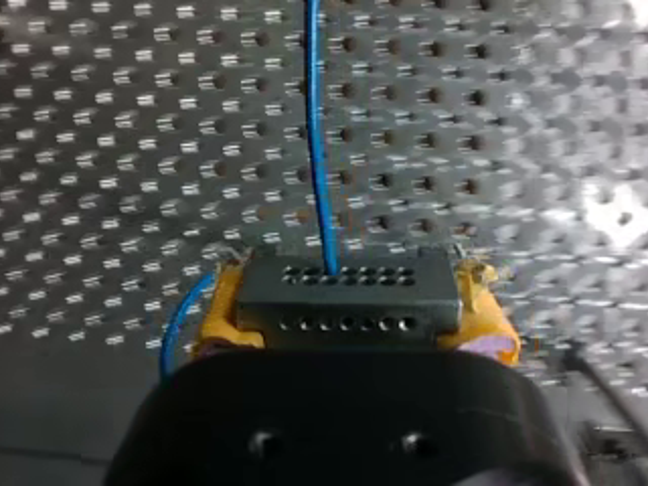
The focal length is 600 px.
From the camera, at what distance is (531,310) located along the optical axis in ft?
0.946

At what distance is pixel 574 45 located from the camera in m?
0.266

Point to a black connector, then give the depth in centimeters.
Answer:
(343,290), 11.9 centimeters

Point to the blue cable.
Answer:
(316, 130)

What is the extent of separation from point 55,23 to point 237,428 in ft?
0.893

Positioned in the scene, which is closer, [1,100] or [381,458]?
[381,458]

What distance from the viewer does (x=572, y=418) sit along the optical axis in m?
0.295

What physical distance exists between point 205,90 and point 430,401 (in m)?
0.239

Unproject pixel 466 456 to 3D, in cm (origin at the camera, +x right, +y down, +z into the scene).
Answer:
(1.7, 2.5, 7.0)

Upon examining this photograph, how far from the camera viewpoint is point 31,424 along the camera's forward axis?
0.330 m

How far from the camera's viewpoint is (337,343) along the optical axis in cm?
11.9

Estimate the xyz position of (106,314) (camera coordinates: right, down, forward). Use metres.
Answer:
(-0.111, 0.037, 0.314)

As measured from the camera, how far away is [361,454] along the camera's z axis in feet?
0.233

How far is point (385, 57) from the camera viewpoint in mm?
275

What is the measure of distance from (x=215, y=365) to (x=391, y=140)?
0.213 metres

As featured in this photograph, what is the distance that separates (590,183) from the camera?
0.275 meters

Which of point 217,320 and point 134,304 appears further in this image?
point 134,304

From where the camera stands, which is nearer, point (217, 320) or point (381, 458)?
point (381, 458)
